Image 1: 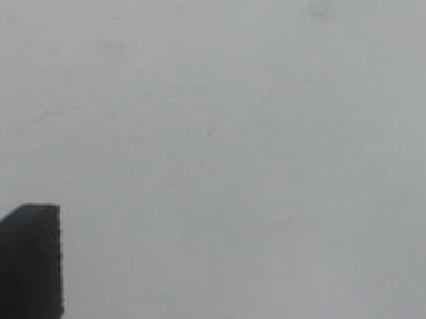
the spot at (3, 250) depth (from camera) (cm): 10
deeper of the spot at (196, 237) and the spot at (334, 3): spot at (334, 3)
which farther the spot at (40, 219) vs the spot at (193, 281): spot at (193, 281)
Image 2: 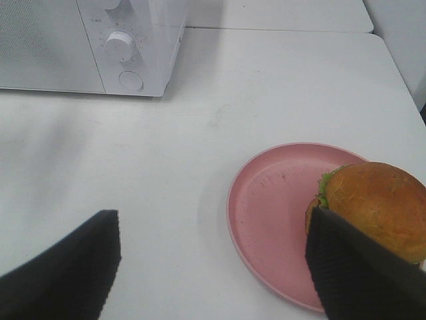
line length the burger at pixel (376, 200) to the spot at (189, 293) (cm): 20
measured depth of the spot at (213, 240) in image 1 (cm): 40
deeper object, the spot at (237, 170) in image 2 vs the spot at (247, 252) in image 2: spot at (237, 170) in image 2
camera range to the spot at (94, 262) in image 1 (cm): 40
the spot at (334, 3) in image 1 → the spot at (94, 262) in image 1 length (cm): 24
